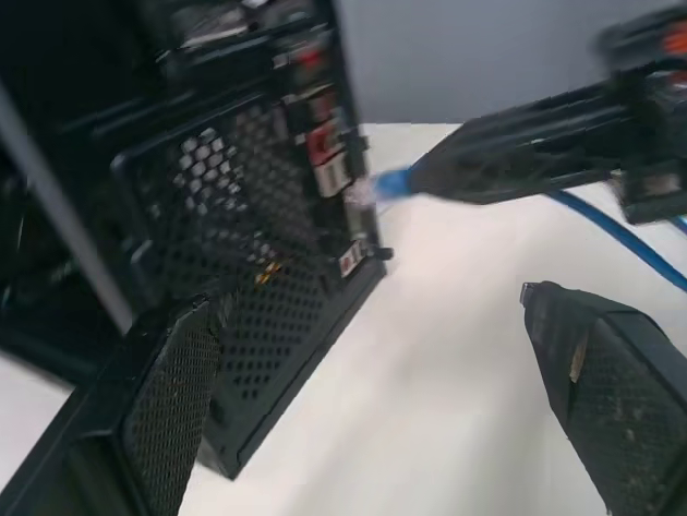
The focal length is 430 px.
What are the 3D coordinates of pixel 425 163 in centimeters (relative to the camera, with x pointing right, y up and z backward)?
(3.0, 3.5, -16.0)

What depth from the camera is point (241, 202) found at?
203mm

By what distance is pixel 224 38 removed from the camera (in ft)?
0.606

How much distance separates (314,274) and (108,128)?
0.463ft

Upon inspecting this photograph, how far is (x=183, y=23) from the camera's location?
167mm

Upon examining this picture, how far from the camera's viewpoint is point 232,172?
7.74 inches

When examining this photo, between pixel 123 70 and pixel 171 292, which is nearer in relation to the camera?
pixel 123 70

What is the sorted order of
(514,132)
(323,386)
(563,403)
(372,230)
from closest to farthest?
(563,403)
(514,132)
(323,386)
(372,230)

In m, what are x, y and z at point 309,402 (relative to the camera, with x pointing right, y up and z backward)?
(-0.020, -0.083, -0.249)

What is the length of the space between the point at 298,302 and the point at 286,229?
0.145ft

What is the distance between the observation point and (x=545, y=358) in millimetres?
92

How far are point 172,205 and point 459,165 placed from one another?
11.0 centimetres

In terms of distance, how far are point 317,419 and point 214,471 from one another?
5.9cm

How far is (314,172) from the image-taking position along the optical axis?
0.249 metres

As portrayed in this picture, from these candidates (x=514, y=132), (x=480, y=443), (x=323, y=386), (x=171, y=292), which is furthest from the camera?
(x=323, y=386)

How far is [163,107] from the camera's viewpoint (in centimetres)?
16.3

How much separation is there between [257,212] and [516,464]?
0.167m

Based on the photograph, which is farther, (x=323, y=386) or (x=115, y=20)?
(x=323, y=386)

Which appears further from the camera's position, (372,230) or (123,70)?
(372,230)

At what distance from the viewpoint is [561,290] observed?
8.9 cm

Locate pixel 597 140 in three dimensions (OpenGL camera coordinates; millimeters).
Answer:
(74, 35, -126)

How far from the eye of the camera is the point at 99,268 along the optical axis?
0.493 feet
